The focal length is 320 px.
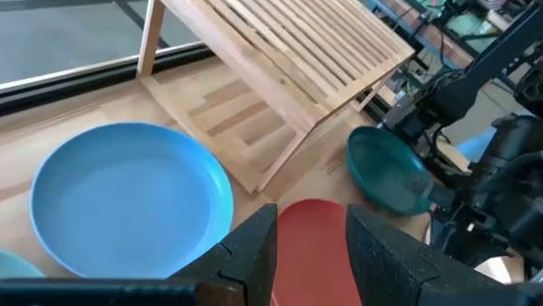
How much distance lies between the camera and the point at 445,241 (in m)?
0.356

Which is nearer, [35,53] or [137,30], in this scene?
[35,53]

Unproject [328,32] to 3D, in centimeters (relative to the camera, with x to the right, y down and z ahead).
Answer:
(8.5, -17.9, 47.1)

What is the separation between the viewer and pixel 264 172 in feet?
1.570

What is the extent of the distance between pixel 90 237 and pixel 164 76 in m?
0.276

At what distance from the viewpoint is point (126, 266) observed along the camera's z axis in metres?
0.318

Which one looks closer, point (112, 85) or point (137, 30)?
point (112, 85)

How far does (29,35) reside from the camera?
4.943 feet

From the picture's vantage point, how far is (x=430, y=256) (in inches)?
2.61

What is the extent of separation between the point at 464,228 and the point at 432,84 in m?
0.400

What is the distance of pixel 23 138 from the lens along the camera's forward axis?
357mm

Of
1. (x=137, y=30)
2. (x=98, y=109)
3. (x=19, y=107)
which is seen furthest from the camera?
(x=137, y=30)

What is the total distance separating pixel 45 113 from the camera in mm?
385

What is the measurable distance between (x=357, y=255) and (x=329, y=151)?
0.498m

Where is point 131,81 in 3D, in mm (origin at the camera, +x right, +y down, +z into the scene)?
(-203, -104, 472)

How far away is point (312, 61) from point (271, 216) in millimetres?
330

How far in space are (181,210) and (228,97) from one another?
23.5 cm

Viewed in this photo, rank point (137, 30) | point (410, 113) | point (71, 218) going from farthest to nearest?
point (137, 30) > point (410, 113) > point (71, 218)

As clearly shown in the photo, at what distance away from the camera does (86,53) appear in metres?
1.592

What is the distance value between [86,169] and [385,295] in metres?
0.364

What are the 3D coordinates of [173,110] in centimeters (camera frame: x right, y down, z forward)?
(-14.2, -6.1, 46.8)

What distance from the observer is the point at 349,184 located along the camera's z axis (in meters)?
0.548

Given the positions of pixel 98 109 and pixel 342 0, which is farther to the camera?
pixel 342 0
